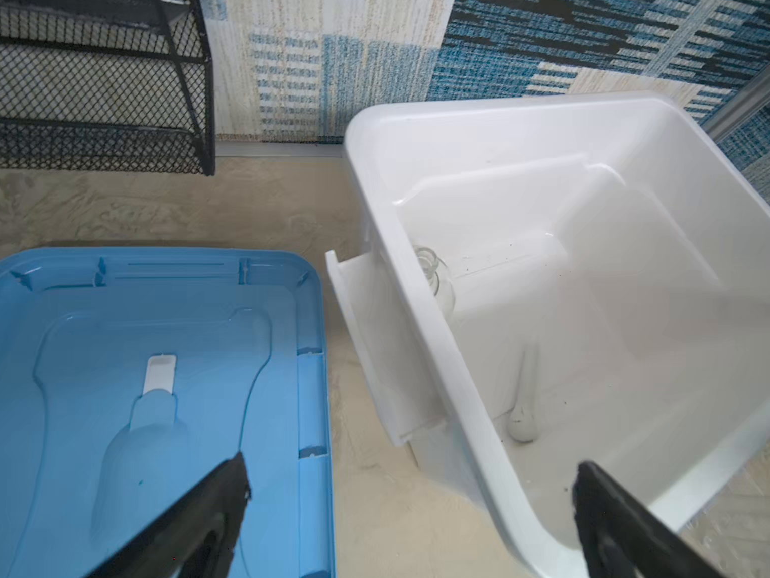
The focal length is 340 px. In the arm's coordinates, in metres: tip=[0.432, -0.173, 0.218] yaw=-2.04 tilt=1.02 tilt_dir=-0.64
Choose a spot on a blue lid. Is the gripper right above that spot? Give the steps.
Blue lid: pixel (85, 435)
Going straight down, the gripper lands at: (340, 496)
Gap right in the image ~ -0.176 m
Gap up in the image ~ 0.035 m
Image right, in the arm's axes = (cos(yaw), sin(yaw)) = (cos(-2.04), sin(-2.04)) = (-0.452, -0.892)
Image up, in the arm's axes = (-sin(yaw), cos(yaw)) = (0.892, -0.452)
Move = gap right * image right + gap up * image up = -0.176 * (-0.452, -0.892) + 0.035 * (0.892, -0.452) = (0.111, 0.141) m
Target = tip + move = (0.432, -0.173) + (0.111, 0.141) = (0.543, -0.032) m
Distance to move = sqrt(0.111**2 + 0.141**2) = 0.179 m
Lined up (within 0.02 m)? 0.179 >= 0.02, so no
